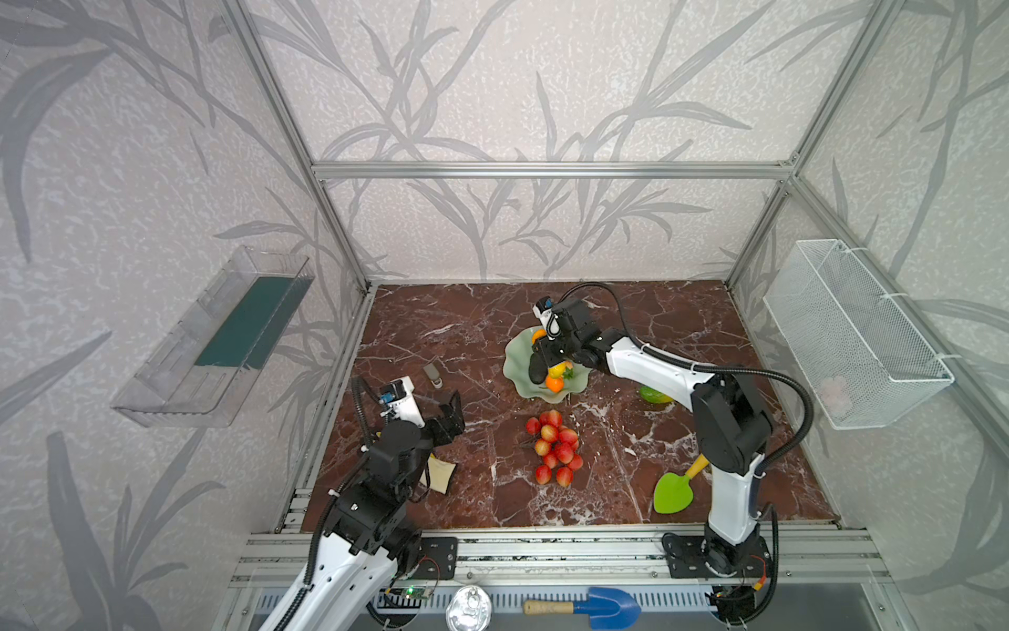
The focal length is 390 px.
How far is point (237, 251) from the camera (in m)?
0.769
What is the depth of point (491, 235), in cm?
114.7
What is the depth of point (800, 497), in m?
0.836
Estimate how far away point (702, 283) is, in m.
1.252
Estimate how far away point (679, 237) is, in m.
1.164
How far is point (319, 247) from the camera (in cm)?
104.0
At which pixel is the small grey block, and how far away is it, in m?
(433, 374), 0.986 m
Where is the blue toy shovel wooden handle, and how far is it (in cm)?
(605, 609), 70.6 cm
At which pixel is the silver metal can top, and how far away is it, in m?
(469, 607), 0.661 m
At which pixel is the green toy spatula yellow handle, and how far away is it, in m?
(673, 494), 0.834 m
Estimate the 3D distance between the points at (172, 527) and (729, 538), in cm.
89.9
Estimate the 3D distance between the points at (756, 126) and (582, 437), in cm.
83.9
